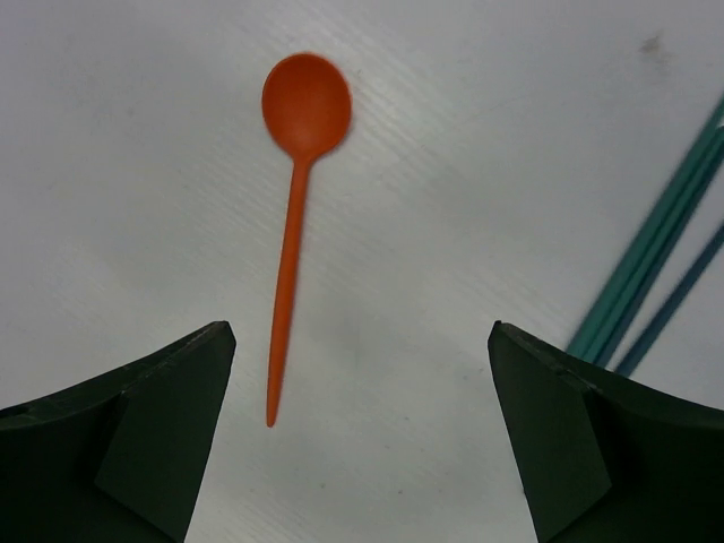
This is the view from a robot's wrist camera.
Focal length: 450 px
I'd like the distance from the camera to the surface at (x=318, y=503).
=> 22.4 cm, roughly.
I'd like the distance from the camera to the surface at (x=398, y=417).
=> 22.0 cm, roughly.
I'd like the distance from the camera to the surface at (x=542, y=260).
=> 21.3 cm, roughly.
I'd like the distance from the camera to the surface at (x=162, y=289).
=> 21.6 cm, roughly.
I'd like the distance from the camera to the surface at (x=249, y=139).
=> 21.0 cm, roughly.
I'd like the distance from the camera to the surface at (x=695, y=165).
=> 20.7 cm, roughly.
